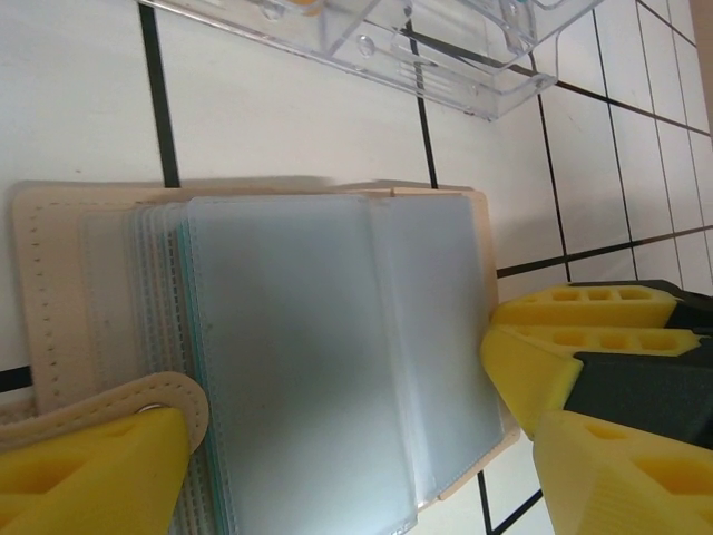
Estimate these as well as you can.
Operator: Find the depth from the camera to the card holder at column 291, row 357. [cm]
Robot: 10.9 cm, roughly.
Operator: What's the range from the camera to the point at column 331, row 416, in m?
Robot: That's 0.116 m.
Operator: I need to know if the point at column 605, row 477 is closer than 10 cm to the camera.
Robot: Yes.
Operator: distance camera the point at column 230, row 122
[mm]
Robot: It's 119 mm away.
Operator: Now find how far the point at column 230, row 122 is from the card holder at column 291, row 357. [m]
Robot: Approximately 0.065 m.
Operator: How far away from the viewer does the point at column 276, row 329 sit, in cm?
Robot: I'd say 10.7 cm.
